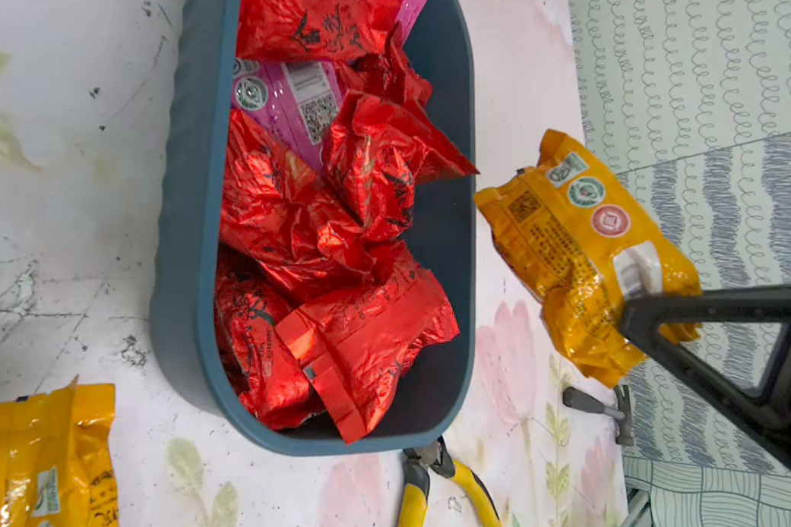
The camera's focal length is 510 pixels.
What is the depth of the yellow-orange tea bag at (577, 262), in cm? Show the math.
Physical span ≈ 6.3 cm
Edges: (537, 299), (642, 205)
Span in the image = √((642 - 537)² + (299 - 205)²) = 141 px
Distance = focal length × physical span / span in the image = 510 × 6.3 / 141 = 22.8 cm
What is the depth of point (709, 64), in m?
0.60
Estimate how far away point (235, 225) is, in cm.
19.5
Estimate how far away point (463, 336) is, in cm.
26.8
